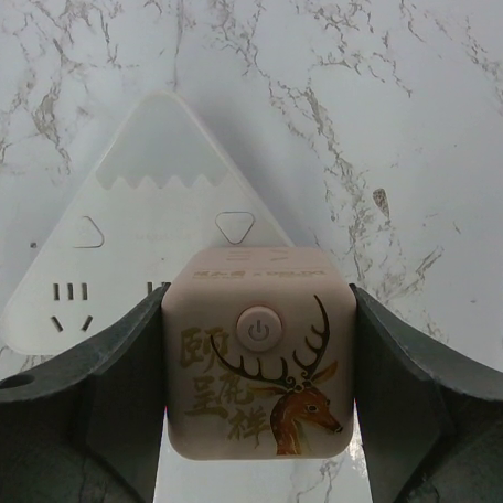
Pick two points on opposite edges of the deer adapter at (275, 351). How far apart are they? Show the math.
Actual size ≈ 5.2 cm
Edge pixels: (165, 354), (352, 350)
Size in pixels = √((352 - 165)² + (354 - 350)²) = 187 px
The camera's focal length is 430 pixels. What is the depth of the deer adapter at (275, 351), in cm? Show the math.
Distance from the camera = focal length · actual size / size in pixels = 430 · 5.2 / 187 = 12.0 cm
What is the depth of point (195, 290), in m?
0.12
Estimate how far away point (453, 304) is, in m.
0.22
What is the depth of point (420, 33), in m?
0.24
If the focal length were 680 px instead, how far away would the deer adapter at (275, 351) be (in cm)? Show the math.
Distance from the camera = focal length · actual size / size in pixels = 680 · 5.2 / 187 = 18.9 cm
